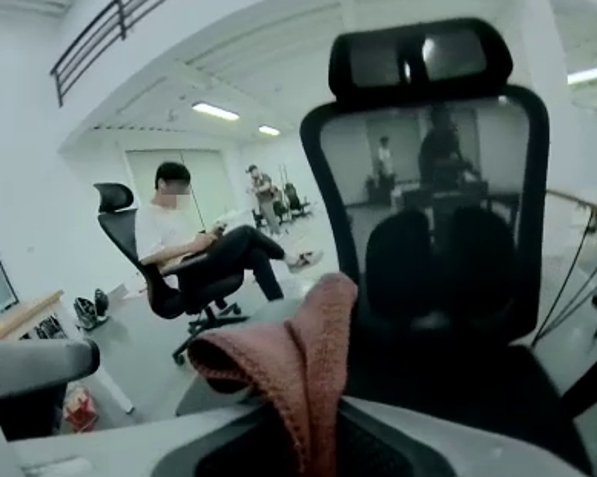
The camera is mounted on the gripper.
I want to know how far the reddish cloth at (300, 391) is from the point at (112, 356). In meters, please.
2.249 m

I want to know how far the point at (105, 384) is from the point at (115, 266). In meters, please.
2.794 m

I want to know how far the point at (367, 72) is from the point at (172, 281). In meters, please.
1.274 m

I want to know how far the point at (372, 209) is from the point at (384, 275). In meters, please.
0.137 m

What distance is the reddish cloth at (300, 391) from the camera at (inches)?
3.0 in

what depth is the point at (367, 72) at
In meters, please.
0.416 m

